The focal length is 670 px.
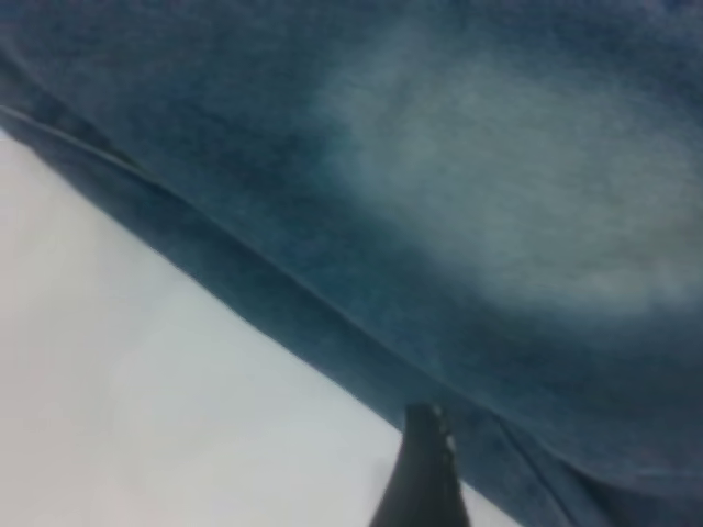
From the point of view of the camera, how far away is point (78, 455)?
0.937 feet

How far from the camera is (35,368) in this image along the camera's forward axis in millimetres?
294

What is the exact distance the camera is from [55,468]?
0.286 meters

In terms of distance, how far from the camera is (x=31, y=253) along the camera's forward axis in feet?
0.990

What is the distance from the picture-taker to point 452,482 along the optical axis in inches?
3.81

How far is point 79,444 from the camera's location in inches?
11.27
